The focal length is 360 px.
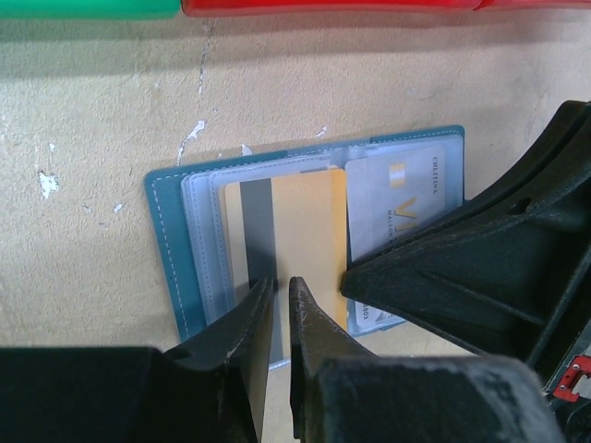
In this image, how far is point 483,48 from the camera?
0.637 feet

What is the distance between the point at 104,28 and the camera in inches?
4.64

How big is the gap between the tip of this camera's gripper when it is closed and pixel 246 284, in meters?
0.016

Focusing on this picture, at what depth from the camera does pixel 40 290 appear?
0.414 ft

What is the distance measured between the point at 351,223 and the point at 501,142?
0.118 m

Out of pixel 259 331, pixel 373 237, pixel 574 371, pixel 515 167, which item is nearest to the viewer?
pixel 259 331

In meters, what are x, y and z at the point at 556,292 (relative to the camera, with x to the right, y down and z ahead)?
(0.094, 0.025, 0.130)

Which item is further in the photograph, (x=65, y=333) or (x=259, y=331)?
(x=65, y=333)

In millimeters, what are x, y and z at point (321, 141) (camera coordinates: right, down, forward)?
(10, -38, 163)

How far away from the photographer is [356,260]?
17.8 centimetres

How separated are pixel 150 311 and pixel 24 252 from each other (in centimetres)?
4.8

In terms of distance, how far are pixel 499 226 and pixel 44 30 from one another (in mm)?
166

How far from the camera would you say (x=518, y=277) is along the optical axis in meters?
0.141

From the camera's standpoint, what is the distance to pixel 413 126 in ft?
0.604

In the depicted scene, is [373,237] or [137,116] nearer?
[137,116]

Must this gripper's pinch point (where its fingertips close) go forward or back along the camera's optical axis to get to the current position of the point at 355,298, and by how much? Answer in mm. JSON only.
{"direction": "forward", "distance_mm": 20}

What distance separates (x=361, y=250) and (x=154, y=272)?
0.313 feet

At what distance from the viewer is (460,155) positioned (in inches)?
7.76

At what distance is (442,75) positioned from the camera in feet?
0.608

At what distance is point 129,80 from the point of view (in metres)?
0.124

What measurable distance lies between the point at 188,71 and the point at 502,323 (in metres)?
0.161

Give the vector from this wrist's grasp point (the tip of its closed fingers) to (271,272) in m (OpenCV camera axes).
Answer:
(-0.004, -0.004, 0.010)

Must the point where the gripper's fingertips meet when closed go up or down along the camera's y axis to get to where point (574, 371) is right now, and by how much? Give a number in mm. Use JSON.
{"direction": "down", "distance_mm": 28}

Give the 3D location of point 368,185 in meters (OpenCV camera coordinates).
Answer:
(0.033, -0.019, 0.175)

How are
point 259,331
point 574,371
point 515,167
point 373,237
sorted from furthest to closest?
1. point 373,237
2. point 515,167
3. point 574,371
4. point 259,331

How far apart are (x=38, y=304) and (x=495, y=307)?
17.5cm
